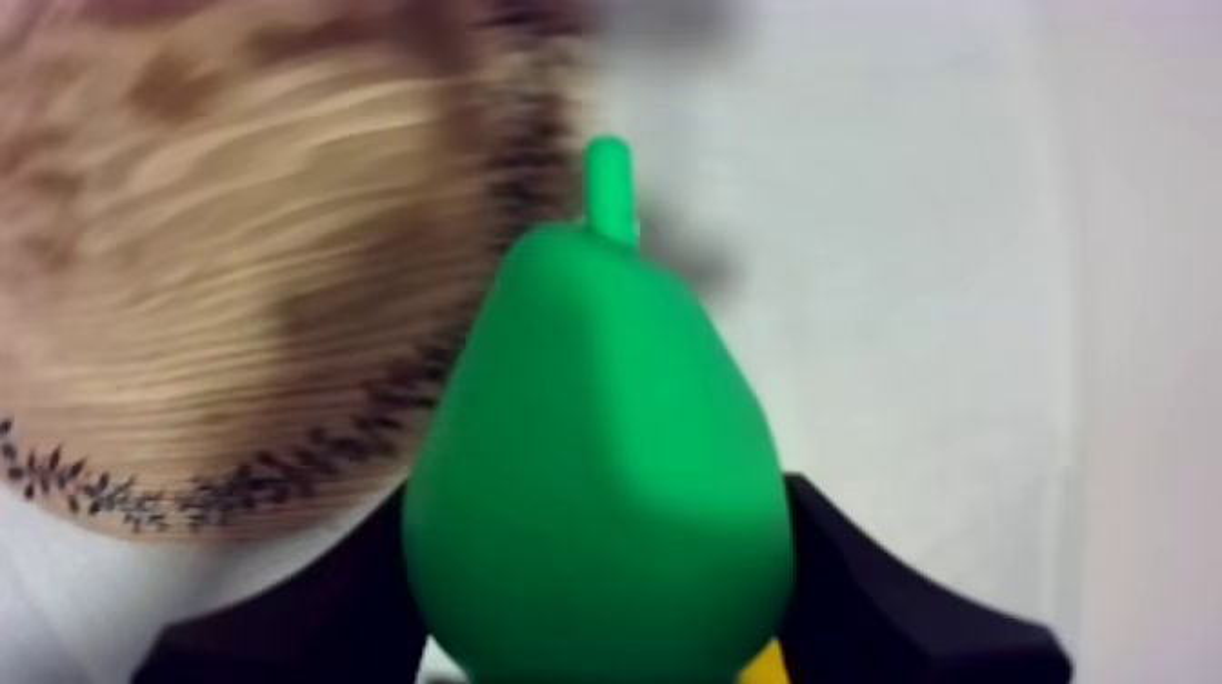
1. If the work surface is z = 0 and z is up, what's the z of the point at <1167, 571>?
16 mm
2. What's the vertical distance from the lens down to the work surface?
250 mm
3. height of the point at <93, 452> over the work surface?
17 mm
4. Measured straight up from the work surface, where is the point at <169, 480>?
18 mm
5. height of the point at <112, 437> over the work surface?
16 mm
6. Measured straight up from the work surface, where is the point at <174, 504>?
19 mm
